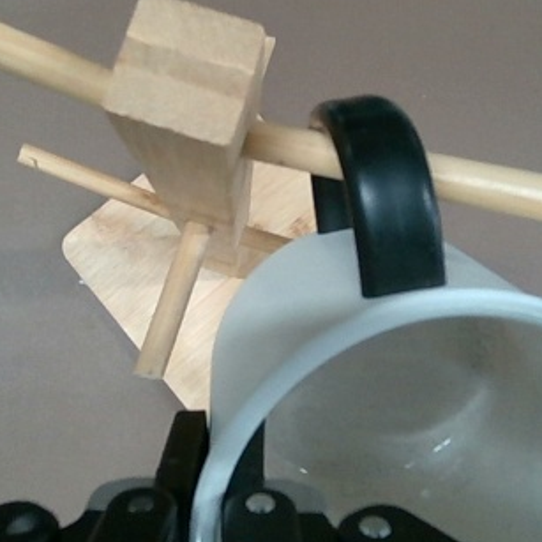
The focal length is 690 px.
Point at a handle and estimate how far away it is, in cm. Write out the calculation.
Pixel: (385, 200)
Opposite edges: (361, 98), (389, 294)
Size in the image = sqrt((389 - 361)^2 + (294 - 98)^2) = 198 px
Actual size: about 4.1 cm
Distance from the camera = focal length * actual size / size in the image = 690 * 4.1 / 198 = 14.3 cm
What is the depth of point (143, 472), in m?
0.434
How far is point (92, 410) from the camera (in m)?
0.440
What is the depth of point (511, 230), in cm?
47.3
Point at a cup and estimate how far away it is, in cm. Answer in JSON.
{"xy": [433, 391], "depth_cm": 20.0}
